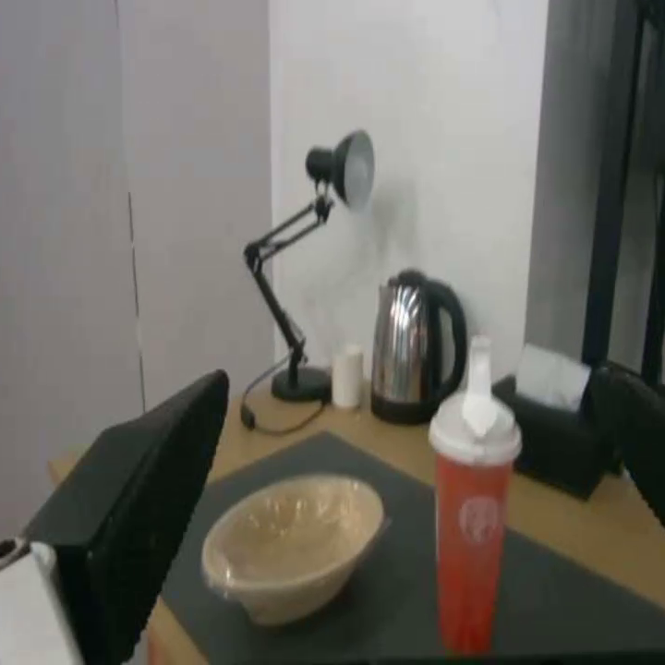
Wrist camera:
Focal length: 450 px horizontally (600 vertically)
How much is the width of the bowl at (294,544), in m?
The real-world width of the bowl at (294,544) is close to 0.153 meters.
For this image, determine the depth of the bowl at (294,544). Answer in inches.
Relative to the camera, the bowl at (294,544) sits at a depth of 21.9 inches.
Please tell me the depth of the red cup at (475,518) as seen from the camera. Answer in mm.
Looking through the camera, the red cup at (475,518) is about 423 millimeters away.
